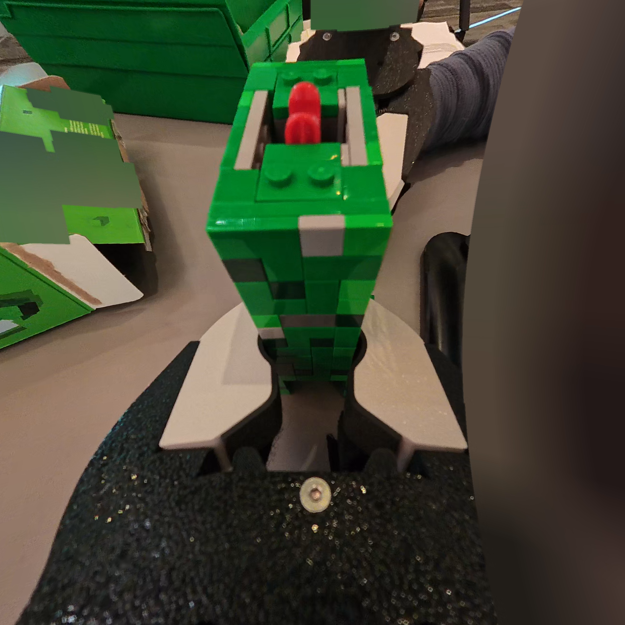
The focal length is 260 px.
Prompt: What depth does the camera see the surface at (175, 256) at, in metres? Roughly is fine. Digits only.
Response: 0.23

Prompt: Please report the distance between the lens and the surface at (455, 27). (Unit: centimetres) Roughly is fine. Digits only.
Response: 218

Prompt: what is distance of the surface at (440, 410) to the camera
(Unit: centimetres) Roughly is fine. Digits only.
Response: 7

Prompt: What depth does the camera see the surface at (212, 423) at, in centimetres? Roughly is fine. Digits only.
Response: 7

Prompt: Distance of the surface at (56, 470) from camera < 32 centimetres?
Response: Yes.

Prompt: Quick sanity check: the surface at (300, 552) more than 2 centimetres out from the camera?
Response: Yes.

